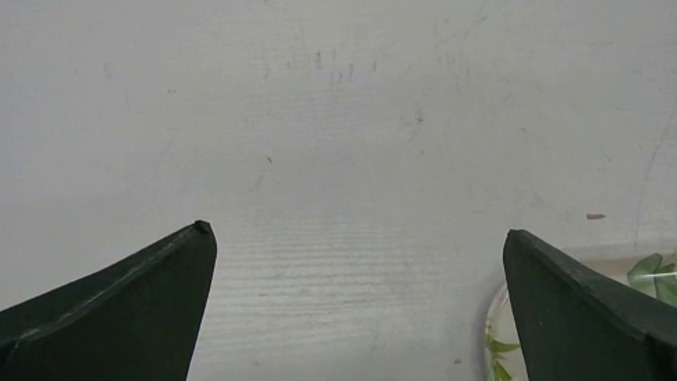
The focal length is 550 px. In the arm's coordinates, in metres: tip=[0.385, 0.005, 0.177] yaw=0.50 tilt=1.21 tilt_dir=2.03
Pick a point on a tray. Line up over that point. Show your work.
Tray: at (676, 278)
Going straight down, the gripper lands at: (336, 301)
Gap right in the picture ≈ 0.202 m
Gap up in the picture ≈ 0.016 m
Picture right, in the arm's axes = (cos(yaw), sin(yaw)) = (cos(0.50), sin(0.50)) = (0.878, 0.479)
Picture up, in the arm's axes = (-sin(yaw), cos(yaw)) = (-0.479, 0.878)
Move = gap right × picture right + gap up × picture up = 0.202 × (0.878, 0.479) + 0.016 × (-0.479, 0.878) = (0.170, 0.111) m
Goal = tip + move = (0.385, 0.005) + (0.170, 0.111) = (0.555, 0.116) m
Length of the move = √(0.170² + 0.111²) = 0.203 m
Lined up to begin with (within 0.02 m)? 0.203 ≥ 0.02, so no
